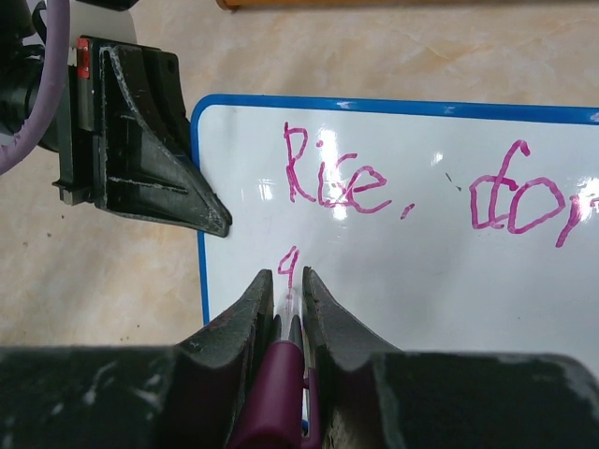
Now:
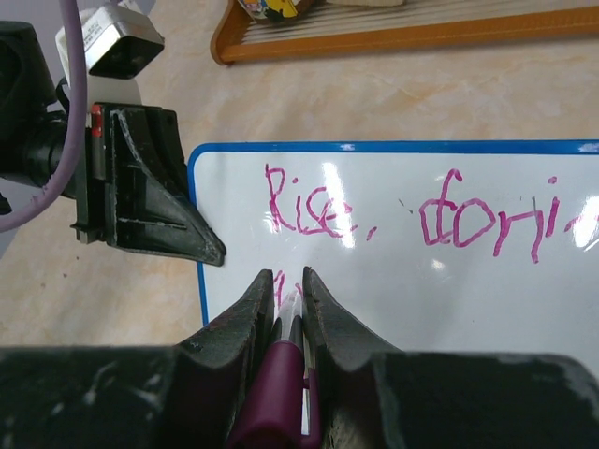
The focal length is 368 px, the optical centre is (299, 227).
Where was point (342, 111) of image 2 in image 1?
[360, 69]
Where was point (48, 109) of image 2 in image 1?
[24, 43]
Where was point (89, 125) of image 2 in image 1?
[74, 63]
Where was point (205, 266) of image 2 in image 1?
[207, 236]
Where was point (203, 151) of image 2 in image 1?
[210, 103]
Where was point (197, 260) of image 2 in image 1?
[199, 229]
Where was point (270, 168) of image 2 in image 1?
[291, 128]
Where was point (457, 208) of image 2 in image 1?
[518, 187]
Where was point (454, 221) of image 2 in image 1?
[512, 202]
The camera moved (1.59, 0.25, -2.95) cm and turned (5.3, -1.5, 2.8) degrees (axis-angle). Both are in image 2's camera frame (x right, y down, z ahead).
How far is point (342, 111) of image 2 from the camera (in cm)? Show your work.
Match in image 1: (360, 69)
Lens distortion: small
Corrected for the turn = (360, 69) rotated by (-5.3, 1.5, -2.8) degrees = (361, 104)
Parallax in x = 361 - 342 = 19 px
Pixels from centre = 361 - 299 = 62 px
Depth = (focal length * move right - pixels from centre * move ahead) / parallax = (368 * 1.59 - 62 * (-2.95)) / 19 = (585.12 - (-182.9)) / 19 = 768.02 / 19 = 40.4 cm
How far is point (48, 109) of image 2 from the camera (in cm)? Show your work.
Match in image 1: (24, 43)
Lens distortion: small
Corrected for the turn = (24, 43) rotated by (-5.3, 1.5, -2.8) degrees = (41, 99)
Parallax in y = 99 - 109 = -10 px
Pixels from centre = 99 - 227 = -128 px
Depth = (focal length * move down - pixels from centre * move ahead) / parallax = (368 * 0.25 - (-128) * (-2.95)) / (-10) = (92 - 377.6) / (-10) = -285.6 / (-10) = 28.6 cm
